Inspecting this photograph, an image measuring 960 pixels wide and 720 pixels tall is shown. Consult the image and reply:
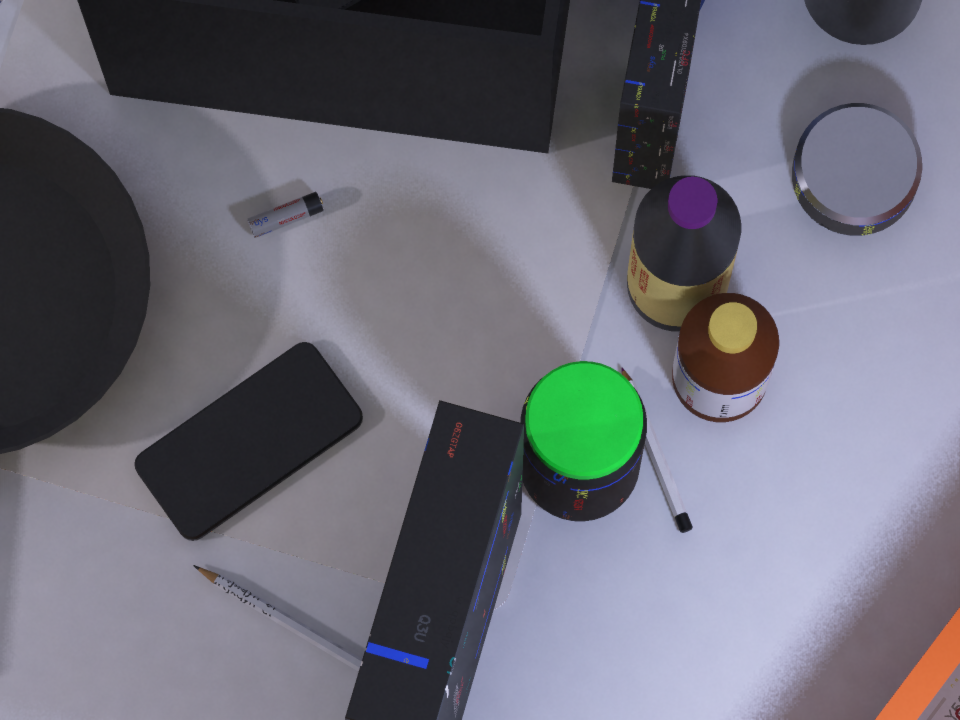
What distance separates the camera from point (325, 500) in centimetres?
236.7

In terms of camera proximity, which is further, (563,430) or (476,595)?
(563,430)

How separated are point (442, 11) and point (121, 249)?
0.900 ft

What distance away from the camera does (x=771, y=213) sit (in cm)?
241.3

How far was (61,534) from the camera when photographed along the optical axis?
236.4cm

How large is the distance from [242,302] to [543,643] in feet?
1.00

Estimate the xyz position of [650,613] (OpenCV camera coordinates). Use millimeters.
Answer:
(112, 166, 2350)

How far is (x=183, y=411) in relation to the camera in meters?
2.38

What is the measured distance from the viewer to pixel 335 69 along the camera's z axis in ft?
7.57

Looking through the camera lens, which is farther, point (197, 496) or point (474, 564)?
point (197, 496)

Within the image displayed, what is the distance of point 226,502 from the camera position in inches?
92.86

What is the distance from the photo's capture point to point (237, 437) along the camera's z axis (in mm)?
2369

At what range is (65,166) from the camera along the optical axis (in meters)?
2.40

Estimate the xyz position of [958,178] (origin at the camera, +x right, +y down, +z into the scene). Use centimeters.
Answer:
(32.3, -12.2, 241.8)

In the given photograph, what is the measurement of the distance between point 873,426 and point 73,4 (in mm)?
614

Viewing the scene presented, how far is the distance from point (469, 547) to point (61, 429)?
0.38m

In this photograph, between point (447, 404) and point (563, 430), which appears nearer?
point (447, 404)
